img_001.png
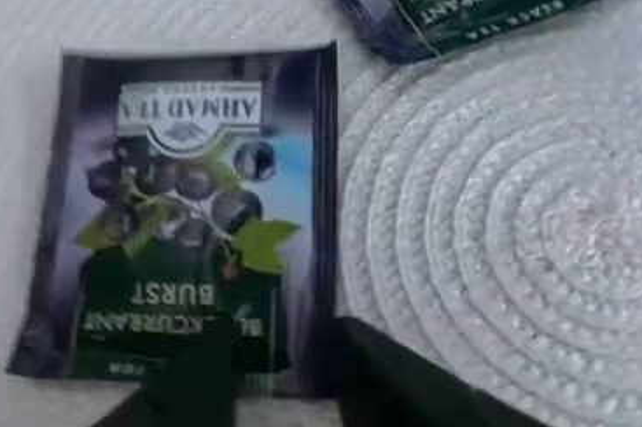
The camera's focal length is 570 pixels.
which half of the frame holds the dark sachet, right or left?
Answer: left
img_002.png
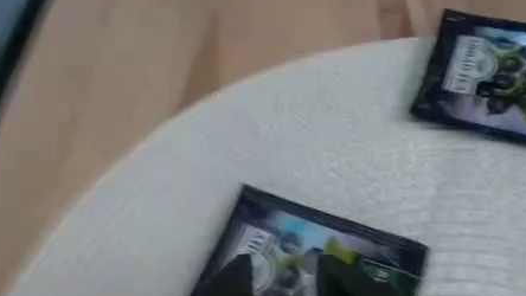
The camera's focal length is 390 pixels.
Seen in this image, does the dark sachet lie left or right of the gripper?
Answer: right
